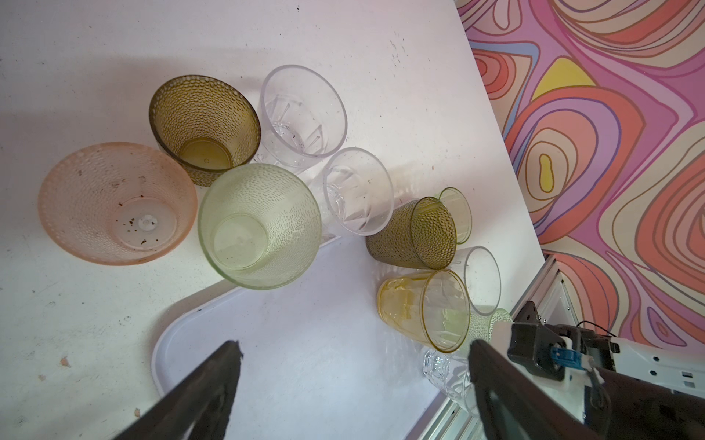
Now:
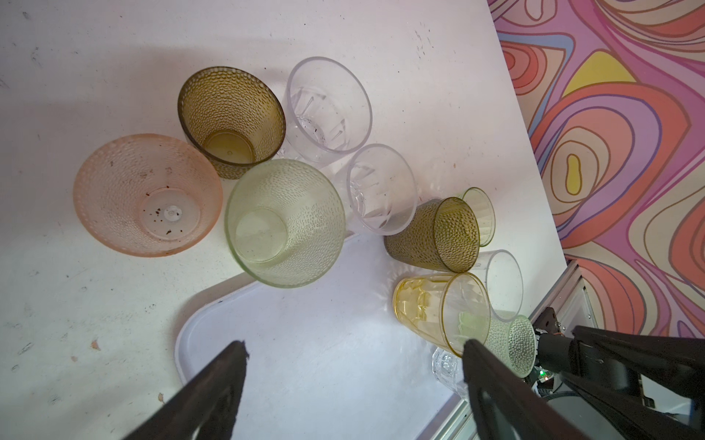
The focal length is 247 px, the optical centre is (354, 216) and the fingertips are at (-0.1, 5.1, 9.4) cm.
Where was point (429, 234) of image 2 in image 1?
[407, 233]
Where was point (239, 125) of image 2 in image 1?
[215, 133]
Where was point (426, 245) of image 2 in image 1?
[405, 244]
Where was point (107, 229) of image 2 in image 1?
[75, 240]
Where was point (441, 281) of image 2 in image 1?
[421, 279]
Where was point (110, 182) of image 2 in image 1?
[79, 192]
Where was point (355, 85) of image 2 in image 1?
[330, 91]
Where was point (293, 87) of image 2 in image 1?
[268, 94]
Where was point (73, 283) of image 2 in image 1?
[40, 298]
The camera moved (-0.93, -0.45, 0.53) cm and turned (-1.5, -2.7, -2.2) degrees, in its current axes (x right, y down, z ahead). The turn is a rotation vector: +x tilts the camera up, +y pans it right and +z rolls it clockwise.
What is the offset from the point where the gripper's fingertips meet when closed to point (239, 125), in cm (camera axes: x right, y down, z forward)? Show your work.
Match in image 1: (215, 133)
Lens distortion: small
Corrected for the turn = (215, 133) rotated by (1.5, 2.7, 2.2) degrees = (232, 123)
Parallax in x = 232 - 239 = -7 px, too small to triangulate
Estimated depth: about 24.6 cm
Right of the camera: about -11.5 cm
Down from the camera: about -8.5 cm
Offset = (right, down, depth) - fingertips = (-11.5, -8.5, 24.6) - (-0.1, 5.1, 9.4) = (-11.4, -13.6, 15.2) cm
Between the fingers? no
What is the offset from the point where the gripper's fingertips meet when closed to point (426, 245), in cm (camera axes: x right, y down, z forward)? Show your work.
Match in image 1: (405, 244)
Lens distortion: small
Corrected for the turn = (405, 244) rotated by (1.5, 2.7, 2.2) degrees = (416, 240)
Parallax in x = 416 - 426 = -10 px
Pixels from centre = 416 - 354 = 62 px
Depth = (focal length * move right - pixels from centre * move ahead) / parallax = (247 * (-0.93) - 62 * 0.53) / (-10) = (-229.71 - 32.86) / (-10) = -262.57 / (-10) = 26.3 cm
Right of the camera = (x - centre x) * depth / focal length = (426 - 354) * 26.3 / 247 = 7.7 cm
Down from the camera = (y - centre y) * depth / focal length = (245 - 216) * 26.3 / 247 = 3.1 cm
Offset = (right, down, depth) - fingertips = (7.7, 3.1, 26.3) - (-0.1, 5.1, 9.4) = (7.8, -2.0, 16.9) cm
Between the fingers? no
